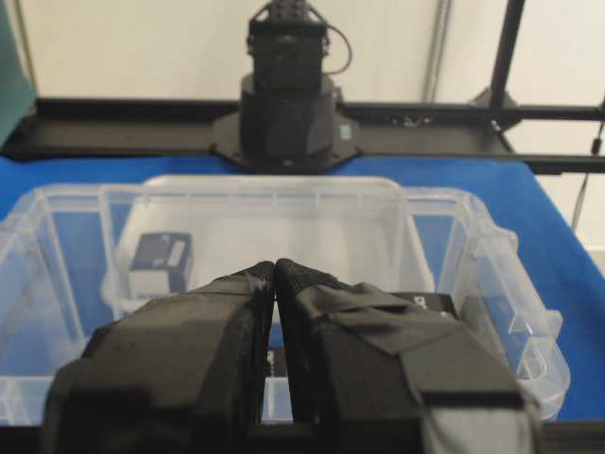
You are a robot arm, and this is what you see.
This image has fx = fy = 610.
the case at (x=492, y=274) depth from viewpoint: 37.6 cm.
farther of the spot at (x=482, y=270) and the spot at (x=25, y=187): The spot at (x=25, y=187).
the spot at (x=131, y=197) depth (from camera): 42.6 cm.
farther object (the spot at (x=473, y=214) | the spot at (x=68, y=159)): The spot at (x=68, y=159).
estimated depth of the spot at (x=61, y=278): 43.2 cm.
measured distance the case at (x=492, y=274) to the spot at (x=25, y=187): 58.6 cm.
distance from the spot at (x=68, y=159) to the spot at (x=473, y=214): 58.1 cm.
